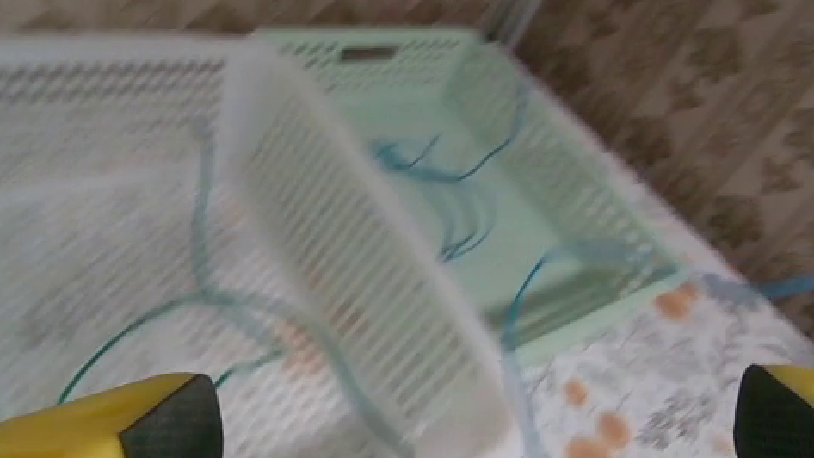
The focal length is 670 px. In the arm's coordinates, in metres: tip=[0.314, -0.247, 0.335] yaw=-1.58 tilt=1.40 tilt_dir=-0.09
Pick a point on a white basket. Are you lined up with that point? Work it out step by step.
White basket: at (55, 148)
Where the gripper would land if it went straight down: below the picture
Offset right in the picture: about -0.182 m
Offset up in the picture: about 0.299 m
Picture right, in the arm's axes = (cos(yaw), sin(yaw)) = (cos(-1.58), sin(-1.58)) = (-0.009, -1.000)
Picture up, in the arm's axes = (-sin(yaw), cos(yaw)) = (1.000, -0.009)
Move = offset right * picture right + offset up * picture up = -0.182 * (-0.009, -1.000) + 0.299 * (1.000, -0.009) = (0.301, 0.179) m
New position = tip + move = (0.314, -0.247) + (0.301, 0.179) = (0.615, -0.068) m
Distance to move = sqrt(0.301^2 + 0.179^2) = 0.350 m
Lined up (within 0.02 m)? 0.350 >= 0.02, so no
